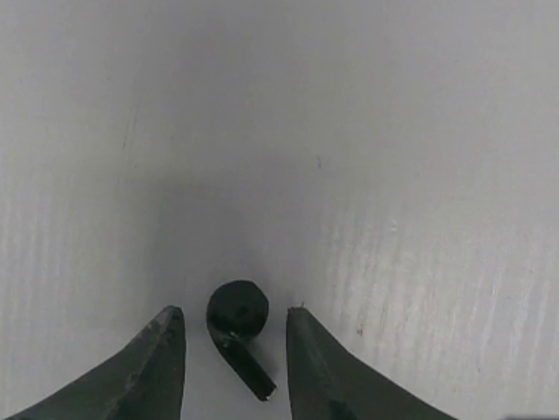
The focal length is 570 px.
(1) pixel 82,394 further from lens than pixel 56,388
True or false?
Solution: false
(2) the black bud at 239,313 further from lens than pixel 413,400
True or false?
Solution: true
(3) Give me the depth of pixel 151,55. Report lengths in millimeters. Leave out the unit.
Solution: 148
